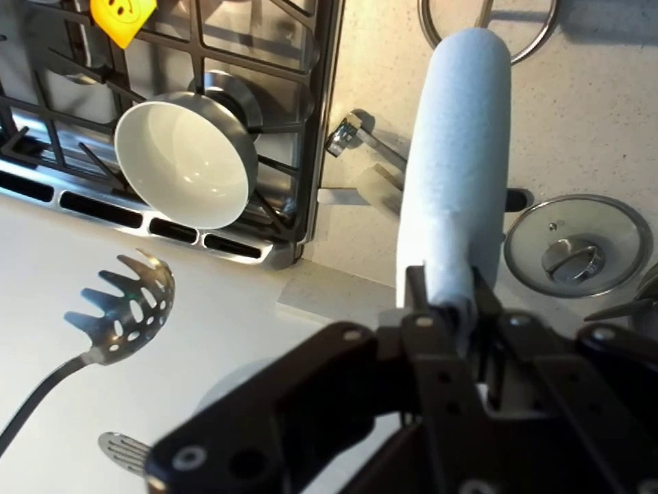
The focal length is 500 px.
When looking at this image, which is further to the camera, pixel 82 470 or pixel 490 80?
pixel 82 470

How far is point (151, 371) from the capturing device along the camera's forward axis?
661 millimetres

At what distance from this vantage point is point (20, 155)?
78.4cm

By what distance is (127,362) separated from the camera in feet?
2.183

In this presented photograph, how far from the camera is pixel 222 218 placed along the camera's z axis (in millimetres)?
661

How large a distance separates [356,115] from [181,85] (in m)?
0.245

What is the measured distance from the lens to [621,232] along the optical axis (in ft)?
2.011

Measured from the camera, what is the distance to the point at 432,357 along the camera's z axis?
0.342 feet

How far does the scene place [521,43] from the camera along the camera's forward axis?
516 mm

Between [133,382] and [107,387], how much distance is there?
0.030 m

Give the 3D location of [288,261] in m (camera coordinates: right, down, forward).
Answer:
(-0.063, 0.023, 0.788)

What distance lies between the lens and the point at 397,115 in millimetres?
610

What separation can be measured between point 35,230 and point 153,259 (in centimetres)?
53.6

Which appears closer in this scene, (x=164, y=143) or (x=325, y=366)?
(x=325, y=366)

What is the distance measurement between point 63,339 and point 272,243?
302mm

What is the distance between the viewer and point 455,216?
0.168 m

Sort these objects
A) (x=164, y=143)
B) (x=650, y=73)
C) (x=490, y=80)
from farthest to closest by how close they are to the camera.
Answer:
(x=164, y=143) → (x=650, y=73) → (x=490, y=80)

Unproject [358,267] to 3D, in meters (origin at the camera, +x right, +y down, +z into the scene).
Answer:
(0.046, 0.033, 0.794)

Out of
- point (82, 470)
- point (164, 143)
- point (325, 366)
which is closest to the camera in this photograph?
point (325, 366)

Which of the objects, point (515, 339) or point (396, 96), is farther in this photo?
point (396, 96)

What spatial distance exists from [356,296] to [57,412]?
41.8 centimetres

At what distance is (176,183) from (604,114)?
1.755 feet

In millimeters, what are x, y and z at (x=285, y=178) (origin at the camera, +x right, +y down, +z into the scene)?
(-60, -95, 702)
